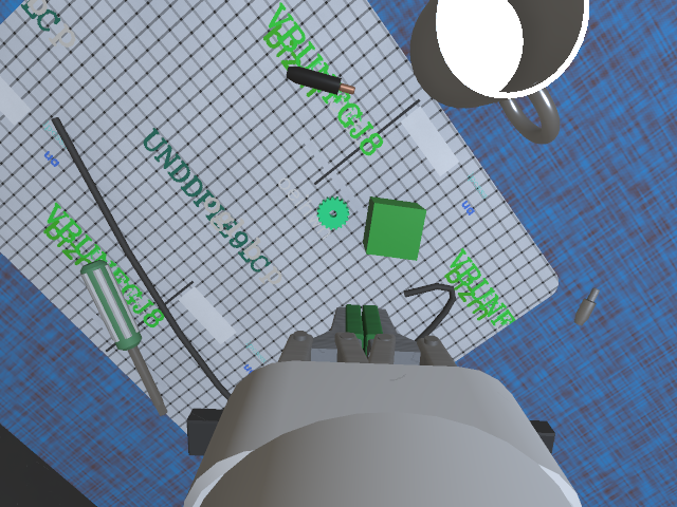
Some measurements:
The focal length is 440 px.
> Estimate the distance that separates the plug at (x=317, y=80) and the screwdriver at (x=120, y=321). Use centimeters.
23.1
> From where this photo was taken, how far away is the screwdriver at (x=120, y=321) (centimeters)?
33.6
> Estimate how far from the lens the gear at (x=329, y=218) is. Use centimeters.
32.7
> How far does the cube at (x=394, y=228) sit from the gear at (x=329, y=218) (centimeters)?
5.1
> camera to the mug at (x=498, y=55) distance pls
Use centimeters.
30.8
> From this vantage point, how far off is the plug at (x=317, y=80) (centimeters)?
30.3
